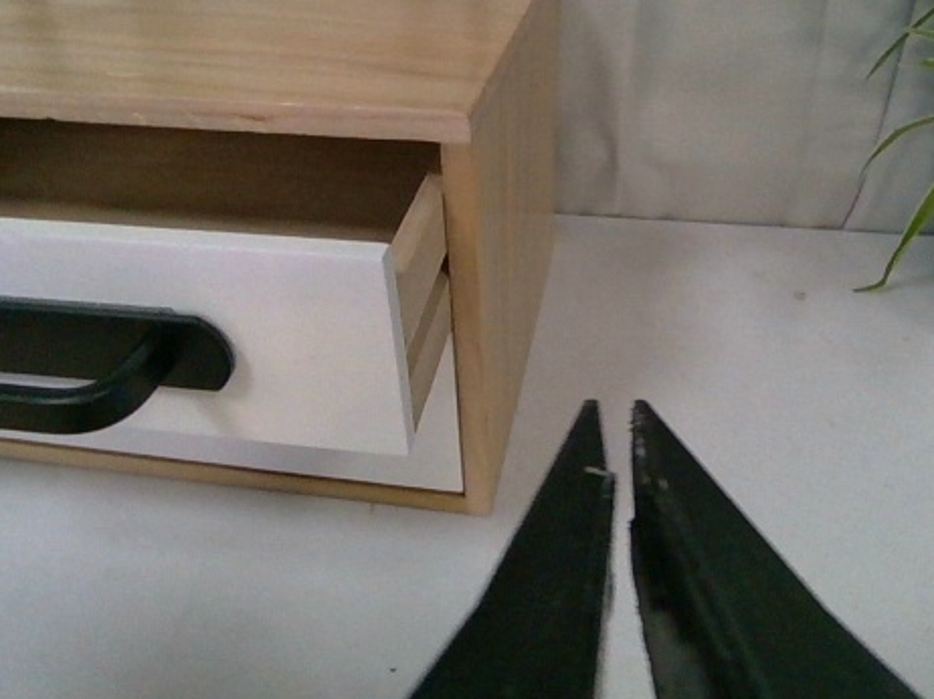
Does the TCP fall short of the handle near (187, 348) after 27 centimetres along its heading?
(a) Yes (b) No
b
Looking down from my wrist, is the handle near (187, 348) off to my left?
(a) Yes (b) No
a
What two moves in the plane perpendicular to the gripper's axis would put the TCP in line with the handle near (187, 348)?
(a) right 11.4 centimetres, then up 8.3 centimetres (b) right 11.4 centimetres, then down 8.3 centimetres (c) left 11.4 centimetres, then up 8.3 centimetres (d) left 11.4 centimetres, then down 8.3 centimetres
d
